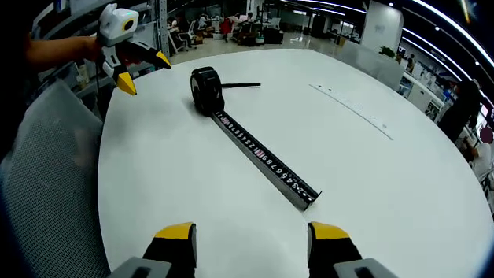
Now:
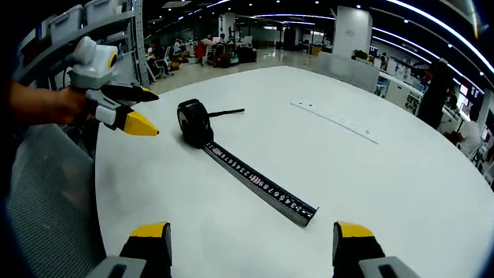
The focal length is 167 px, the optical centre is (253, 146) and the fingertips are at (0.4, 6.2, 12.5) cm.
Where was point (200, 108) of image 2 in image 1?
[213, 75]
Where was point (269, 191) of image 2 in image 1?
[272, 167]
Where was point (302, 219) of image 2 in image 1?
[302, 202]
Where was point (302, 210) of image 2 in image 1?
[303, 192]
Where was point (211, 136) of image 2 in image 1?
[221, 105]
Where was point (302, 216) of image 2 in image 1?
[302, 199]
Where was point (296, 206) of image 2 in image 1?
[298, 187]
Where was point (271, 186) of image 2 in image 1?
[275, 162]
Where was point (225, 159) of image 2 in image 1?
[232, 129]
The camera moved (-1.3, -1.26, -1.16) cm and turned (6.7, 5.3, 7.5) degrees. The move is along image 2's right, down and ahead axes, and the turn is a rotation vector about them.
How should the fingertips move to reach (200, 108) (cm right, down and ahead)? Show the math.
In image 1: (213, 75)
Lens distortion: small
Corrected for the turn = (213, 75) rotated by (-6.7, -5.3, -7.5) degrees = (191, 102)
Disparity in x = 191 - 200 = -9 px, too small to triangulate
Estimated depth ~ 30.3 cm
Right of the camera ~ -10.2 cm
Down from the camera ~ -7.3 cm
From the fingertips = (right, down, depth) - fingertips = (-10.2, -7.3, 30.3) - (0.4, 6.2, 12.5) = (-10.6, -13.5, 17.8) cm
Between the fingers? no
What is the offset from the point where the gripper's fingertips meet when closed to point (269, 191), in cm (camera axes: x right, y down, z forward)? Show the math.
In image 1: (272, 167)
Lens distortion: small
Corrected for the turn = (272, 167) rotated by (-6.7, -5.3, -7.5) degrees = (261, 185)
Disparity in x = 261 - 269 = -8 px, too small to triangulate
Estimated depth ~ 23.2 cm
Right of the camera ~ 2.3 cm
Down from the camera ~ 6.5 cm
From the fingertips = (right, down, depth) - fingertips = (2.3, 6.5, 23.2) - (0.4, 6.2, 12.5) = (1.9, 0.3, 10.7) cm
Between the fingers? no
